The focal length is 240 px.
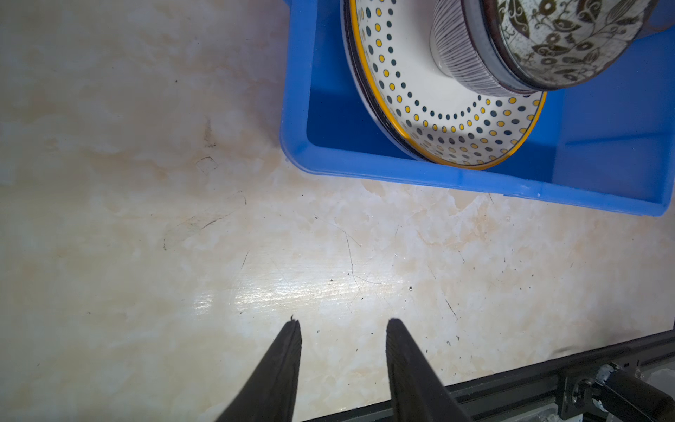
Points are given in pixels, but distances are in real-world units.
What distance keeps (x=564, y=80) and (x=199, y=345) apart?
1.049 ft

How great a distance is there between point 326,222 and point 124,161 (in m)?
0.160

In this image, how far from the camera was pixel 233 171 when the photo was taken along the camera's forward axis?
0.195 metres

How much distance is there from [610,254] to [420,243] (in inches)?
14.21

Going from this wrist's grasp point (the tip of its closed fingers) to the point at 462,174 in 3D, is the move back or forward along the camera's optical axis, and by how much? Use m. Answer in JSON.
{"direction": "forward", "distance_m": 0.051}

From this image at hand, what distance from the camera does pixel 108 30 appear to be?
163 millimetres

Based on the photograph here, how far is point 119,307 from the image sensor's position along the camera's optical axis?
0.178 meters

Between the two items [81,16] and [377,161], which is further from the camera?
[81,16]

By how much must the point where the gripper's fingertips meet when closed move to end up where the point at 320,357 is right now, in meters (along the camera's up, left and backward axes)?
(-0.093, 0.019, -0.139)

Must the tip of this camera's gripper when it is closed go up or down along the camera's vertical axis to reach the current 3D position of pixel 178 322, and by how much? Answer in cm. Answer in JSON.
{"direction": "down", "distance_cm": 4.0}

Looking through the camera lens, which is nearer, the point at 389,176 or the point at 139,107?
the point at 389,176

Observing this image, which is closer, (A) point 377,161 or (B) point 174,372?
(A) point 377,161

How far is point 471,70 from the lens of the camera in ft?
0.507

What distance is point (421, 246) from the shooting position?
0.260 m

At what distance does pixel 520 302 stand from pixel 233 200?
37.5 cm

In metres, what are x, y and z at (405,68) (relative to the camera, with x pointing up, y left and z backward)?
(0.102, -0.053, -0.192)

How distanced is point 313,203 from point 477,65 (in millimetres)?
154

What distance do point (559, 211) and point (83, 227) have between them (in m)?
0.510

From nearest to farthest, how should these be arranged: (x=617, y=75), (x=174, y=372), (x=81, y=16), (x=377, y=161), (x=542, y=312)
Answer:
(x=377, y=161) < (x=81, y=16) < (x=174, y=372) < (x=617, y=75) < (x=542, y=312)

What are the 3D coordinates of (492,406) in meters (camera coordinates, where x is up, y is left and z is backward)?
(-0.254, -0.201, -0.313)

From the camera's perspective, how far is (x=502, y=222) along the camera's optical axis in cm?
29.4

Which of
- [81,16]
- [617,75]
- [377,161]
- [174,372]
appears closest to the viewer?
[377,161]

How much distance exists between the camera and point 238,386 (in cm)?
21.1

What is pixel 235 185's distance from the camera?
0.645ft

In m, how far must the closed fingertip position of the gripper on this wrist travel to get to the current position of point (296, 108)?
0.097

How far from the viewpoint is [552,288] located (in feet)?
1.101

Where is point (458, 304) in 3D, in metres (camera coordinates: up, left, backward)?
(-0.115, -0.143, -0.284)
